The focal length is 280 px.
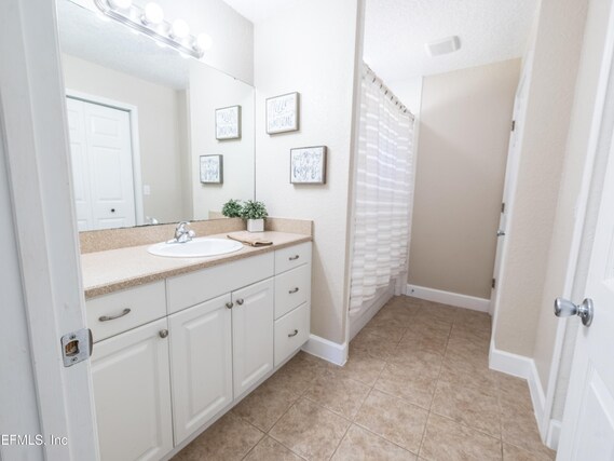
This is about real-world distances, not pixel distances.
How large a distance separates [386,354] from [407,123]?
6.64 ft

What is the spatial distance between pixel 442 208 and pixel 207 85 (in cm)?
243

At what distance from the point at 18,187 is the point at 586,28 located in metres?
2.26

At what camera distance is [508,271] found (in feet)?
5.84

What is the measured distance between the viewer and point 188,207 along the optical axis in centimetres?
173

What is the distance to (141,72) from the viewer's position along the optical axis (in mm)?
1425

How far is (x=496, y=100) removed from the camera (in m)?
2.57

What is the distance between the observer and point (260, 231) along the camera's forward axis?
199cm

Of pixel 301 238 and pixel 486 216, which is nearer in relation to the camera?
pixel 301 238

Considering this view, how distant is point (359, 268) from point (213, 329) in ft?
3.68

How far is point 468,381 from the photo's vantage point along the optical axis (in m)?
1.78

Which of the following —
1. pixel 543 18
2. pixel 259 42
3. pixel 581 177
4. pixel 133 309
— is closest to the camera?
pixel 133 309

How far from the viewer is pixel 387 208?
92.8 inches

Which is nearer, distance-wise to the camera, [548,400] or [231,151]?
[548,400]

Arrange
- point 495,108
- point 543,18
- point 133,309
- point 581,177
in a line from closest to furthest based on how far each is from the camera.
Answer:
point 133,309, point 581,177, point 543,18, point 495,108

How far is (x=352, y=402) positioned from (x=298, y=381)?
336 mm

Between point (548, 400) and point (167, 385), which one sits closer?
point (167, 385)

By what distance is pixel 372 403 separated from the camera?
61.3 inches

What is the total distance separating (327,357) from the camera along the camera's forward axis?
1.92 m

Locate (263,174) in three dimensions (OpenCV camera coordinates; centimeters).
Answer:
(-33, -42, 204)

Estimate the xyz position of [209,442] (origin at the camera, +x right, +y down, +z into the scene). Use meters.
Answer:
(-0.45, 0.97, 1.26)

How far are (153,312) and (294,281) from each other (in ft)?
2.92

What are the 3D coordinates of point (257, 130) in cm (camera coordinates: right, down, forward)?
(-37, -74, 203)
